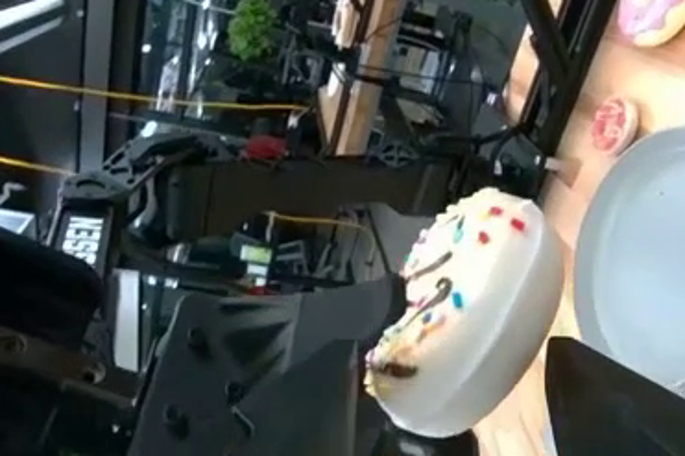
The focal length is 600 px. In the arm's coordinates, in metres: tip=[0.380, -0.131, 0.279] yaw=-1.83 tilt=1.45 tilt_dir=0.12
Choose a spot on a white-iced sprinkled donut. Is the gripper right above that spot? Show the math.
White-iced sprinkled donut: at (475, 303)
Spot straight below the gripper: (456, 369)
Offset right in the image: about 0.021 m
Offset up in the image: about -0.004 m
Image right, in the arm's axes = (cos(yaw), sin(yaw)) = (cos(-1.83), sin(-1.83)) = (-0.256, -0.967)
Image up, in the arm's axes = (-sin(yaw), cos(yaw)) = (0.967, -0.256)
Move = offset right * image right + offset up * image up = 0.021 * (-0.256, -0.967) + (-0.004) * (0.967, -0.256) = (-0.009, -0.019) m
Goal = tip + move = (0.380, -0.131) + (-0.009, -0.019) = (0.371, -0.150) m
Length of the move = sqrt((-0.009)^2 + (-0.019)^2) = 0.021 m
Lined up (within 0.02 m)? 0.021 >= 0.02, so no
